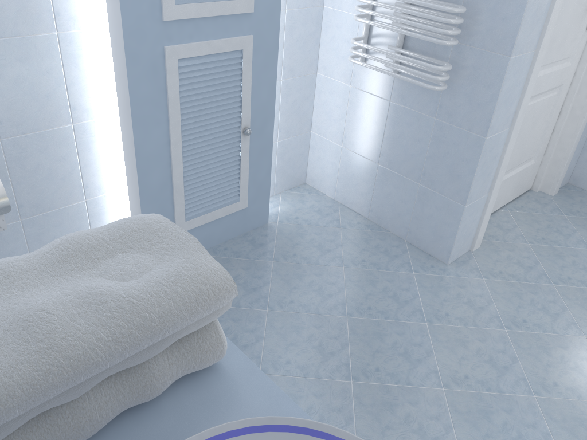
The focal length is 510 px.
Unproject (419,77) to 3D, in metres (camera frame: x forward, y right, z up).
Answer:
(2.20, 0.55, 0.62)

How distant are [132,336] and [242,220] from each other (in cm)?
198

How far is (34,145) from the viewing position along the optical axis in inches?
72.8

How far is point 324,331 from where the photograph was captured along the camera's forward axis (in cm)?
203

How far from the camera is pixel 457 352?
200 centimetres

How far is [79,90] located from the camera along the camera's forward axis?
6.15ft

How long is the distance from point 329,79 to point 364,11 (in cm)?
50

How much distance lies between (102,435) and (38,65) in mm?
1534

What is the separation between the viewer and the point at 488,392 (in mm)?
1841

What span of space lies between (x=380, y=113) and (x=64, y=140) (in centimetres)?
142

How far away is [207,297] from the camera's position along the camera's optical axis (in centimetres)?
60

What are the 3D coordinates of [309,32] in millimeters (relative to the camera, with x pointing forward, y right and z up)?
(2529, 78, 934)

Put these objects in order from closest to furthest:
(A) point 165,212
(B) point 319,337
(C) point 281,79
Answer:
(B) point 319,337 < (A) point 165,212 < (C) point 281,79

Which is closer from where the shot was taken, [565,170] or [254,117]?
[254,117]

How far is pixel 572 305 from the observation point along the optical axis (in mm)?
2290

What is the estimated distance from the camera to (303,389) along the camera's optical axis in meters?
1.79

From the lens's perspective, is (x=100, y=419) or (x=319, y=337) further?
(x=319, y=337)

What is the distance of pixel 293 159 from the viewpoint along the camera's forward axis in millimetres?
2886

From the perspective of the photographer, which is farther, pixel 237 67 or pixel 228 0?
pixel 237 67

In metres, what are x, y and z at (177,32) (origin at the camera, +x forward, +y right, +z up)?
(1.82, -0.41, 0.67)

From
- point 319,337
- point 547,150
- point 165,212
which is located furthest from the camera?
point 547,150

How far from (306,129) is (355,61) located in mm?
614

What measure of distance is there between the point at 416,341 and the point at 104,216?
4.62 ft
